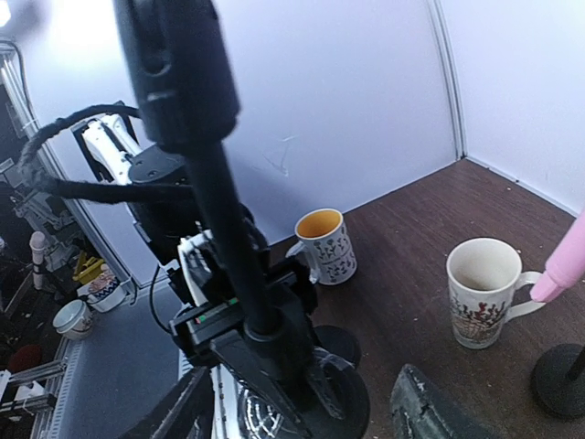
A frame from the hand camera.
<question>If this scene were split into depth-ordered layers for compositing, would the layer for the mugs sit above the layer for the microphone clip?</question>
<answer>no</answer>
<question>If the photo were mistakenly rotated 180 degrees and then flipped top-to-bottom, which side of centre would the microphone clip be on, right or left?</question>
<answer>right</answer>
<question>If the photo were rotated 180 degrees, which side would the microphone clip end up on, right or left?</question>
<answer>right</answer>
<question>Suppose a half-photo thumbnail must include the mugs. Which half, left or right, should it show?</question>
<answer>right</answer>
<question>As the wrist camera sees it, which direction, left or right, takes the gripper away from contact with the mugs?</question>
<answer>left</answer>
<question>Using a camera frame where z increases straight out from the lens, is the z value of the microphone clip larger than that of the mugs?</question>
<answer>no</answer>
